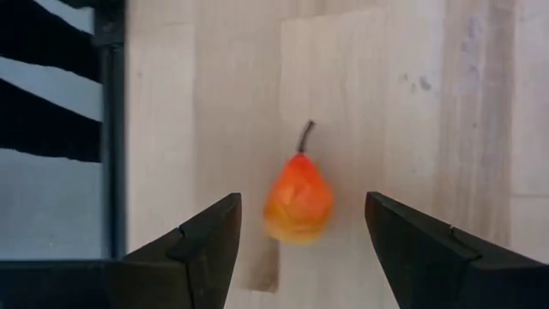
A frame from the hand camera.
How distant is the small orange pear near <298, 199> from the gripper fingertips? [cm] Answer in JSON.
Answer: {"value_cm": 0.2}
